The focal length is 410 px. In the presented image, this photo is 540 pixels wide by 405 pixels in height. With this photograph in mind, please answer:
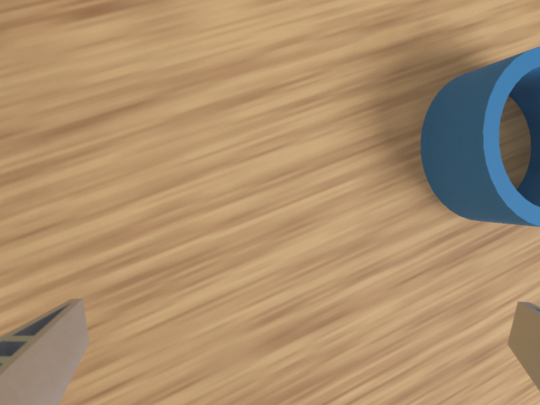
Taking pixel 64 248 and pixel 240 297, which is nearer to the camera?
pixel 64 248

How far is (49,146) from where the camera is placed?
189 mm

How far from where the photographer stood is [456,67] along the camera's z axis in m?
0.252

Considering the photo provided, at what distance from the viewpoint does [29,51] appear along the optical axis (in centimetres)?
18.6

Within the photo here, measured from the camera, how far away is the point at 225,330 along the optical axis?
0.709 ft

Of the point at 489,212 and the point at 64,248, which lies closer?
the point at 64,248

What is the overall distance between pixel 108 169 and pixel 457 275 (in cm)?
21.5

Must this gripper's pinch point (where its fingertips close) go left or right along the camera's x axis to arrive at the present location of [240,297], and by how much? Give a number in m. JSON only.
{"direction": "left", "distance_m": 0.023}

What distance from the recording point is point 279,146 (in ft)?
0.726

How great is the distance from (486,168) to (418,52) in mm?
86

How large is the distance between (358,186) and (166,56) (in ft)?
0.409

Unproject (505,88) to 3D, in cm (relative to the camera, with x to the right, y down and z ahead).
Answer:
(11.7, -5.7, 20.4)

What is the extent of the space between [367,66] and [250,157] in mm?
88

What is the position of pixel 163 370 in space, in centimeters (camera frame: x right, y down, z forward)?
(-5.4, 8.6, 20.7)

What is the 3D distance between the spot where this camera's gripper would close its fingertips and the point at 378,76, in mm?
183

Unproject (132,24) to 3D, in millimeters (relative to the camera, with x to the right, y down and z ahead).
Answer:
(-67, -86, 198)

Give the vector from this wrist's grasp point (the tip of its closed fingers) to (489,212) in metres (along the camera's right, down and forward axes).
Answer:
(0.113, -0.023, 0.129)

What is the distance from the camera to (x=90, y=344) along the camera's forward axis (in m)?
0.197

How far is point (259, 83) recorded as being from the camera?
217 millimetres

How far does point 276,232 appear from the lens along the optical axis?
0.222 meters

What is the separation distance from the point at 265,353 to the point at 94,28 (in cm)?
18.7

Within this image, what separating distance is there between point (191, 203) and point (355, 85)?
0.376ft

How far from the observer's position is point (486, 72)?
0.714ft
